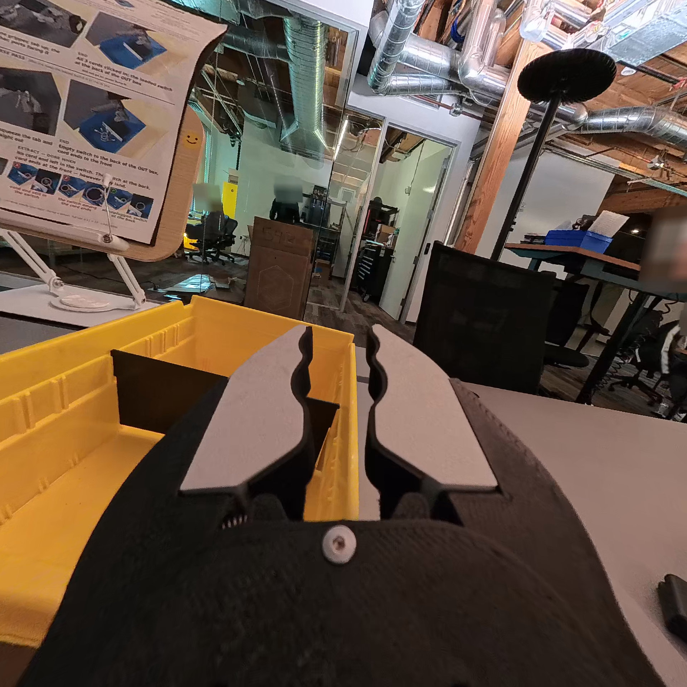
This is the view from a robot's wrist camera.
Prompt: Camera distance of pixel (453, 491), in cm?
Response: Close to 6.3 cm.

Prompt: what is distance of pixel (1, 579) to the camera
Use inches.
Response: 4.5 in or so.

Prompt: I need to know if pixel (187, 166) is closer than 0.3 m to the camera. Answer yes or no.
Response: No.

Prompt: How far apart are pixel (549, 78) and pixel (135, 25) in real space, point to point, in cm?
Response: 184.3 cm or so.

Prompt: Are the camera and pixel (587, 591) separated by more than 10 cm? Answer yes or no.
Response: No.

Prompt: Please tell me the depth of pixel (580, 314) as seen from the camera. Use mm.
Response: 2509 mm, roughly.

